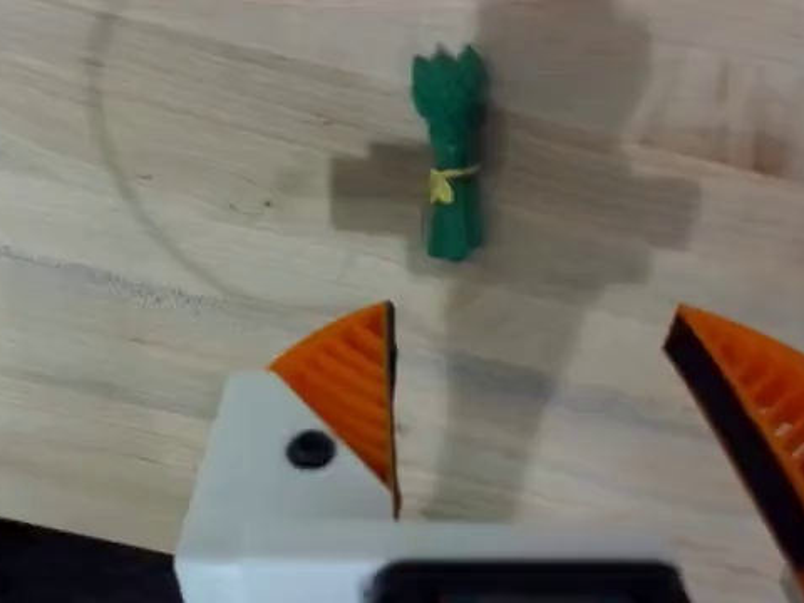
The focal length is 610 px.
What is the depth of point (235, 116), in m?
0.314
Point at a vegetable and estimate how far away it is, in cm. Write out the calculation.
Location: (453, 154)
Edge pixels: (449, 52), (449, 260)
Span in pixels = 260 - 52 = 208 px
Actual span ≈ 10.0 cm
Depth = focal length · actual span / span in pixels = 610 · 10.0 / 208 = 29.3 cm
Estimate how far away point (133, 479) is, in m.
0.428
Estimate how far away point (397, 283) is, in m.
0.347
